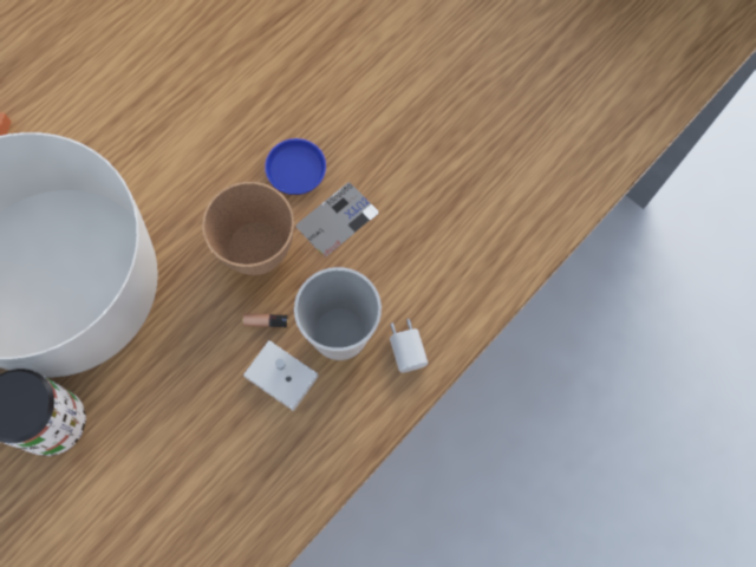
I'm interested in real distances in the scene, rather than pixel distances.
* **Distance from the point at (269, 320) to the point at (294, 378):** 3 inches
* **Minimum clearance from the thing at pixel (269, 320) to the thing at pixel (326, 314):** 1 inch
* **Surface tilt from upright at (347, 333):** 90 deg
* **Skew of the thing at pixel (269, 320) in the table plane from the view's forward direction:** 89 deg
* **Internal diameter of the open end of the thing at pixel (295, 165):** 3 inches
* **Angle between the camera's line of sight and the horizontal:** 72 deg
